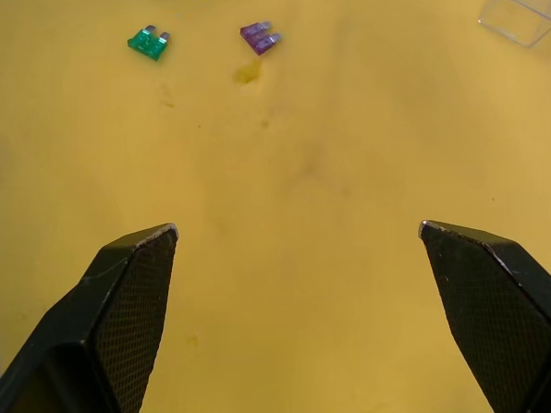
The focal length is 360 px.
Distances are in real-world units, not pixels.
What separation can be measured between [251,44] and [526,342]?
19.5 cm

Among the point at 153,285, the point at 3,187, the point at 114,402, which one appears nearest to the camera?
the point at 114,402

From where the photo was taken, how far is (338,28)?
8.73 inches

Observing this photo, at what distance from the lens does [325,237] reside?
182mm

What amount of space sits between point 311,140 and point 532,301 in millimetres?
149

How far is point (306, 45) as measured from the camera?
21.6 centimetres

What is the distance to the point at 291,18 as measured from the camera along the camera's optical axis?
218 millimetres

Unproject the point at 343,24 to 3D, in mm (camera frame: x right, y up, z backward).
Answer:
(42, 114, -223)

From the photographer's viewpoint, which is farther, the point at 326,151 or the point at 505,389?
the point at 326,151

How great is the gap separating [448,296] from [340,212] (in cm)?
10.0

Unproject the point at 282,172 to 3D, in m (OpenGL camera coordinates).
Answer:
(0.003, 0.018, -0.192)

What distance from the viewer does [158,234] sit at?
92 mm

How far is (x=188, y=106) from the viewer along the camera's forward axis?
0.19 metres

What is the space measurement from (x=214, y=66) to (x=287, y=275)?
124 millimetres

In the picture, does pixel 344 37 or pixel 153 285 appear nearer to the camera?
pixel 153 285

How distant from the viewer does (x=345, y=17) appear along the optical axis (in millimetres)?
223

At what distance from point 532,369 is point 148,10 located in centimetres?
23.4

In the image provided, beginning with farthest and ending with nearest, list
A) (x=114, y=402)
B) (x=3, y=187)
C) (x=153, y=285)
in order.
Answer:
(x=3, y=187) > (x=153, y=285) > (x=114, y=402)

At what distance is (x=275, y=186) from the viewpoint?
189 millimetres

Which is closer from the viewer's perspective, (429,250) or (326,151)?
(429,250)

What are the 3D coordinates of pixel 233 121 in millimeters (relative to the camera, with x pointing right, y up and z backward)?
(-23, 46, -196)

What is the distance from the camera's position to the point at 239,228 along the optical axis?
17.8cm

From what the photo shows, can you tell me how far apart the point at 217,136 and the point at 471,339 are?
0.15 m
